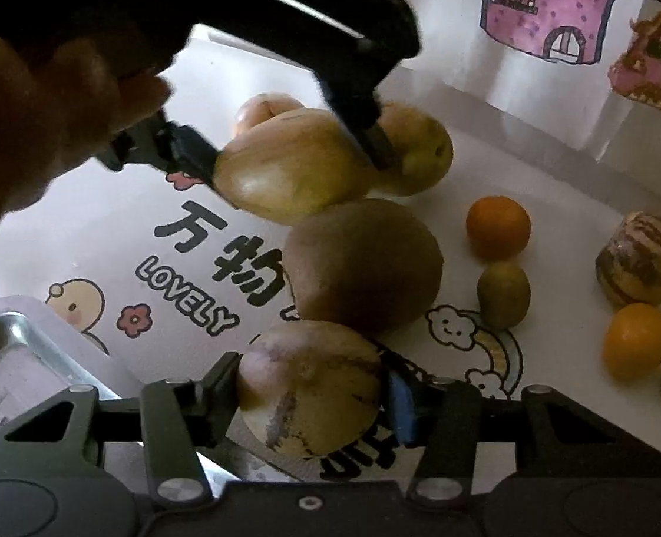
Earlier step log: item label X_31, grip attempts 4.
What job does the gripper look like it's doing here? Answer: It seems to be picking up fruit from a printed white surface.
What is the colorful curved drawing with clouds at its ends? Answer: A cartoon rainbow
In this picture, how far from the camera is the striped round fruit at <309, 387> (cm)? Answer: The camera is 11.1 cm from the striped round fruit at <309, 387>.
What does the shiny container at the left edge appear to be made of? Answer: It appears to be made of metal.
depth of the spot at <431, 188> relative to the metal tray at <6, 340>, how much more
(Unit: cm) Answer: Around 6.7 cm deeper.
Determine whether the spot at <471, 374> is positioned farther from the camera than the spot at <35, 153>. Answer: Yes.
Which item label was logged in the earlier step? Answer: X_31
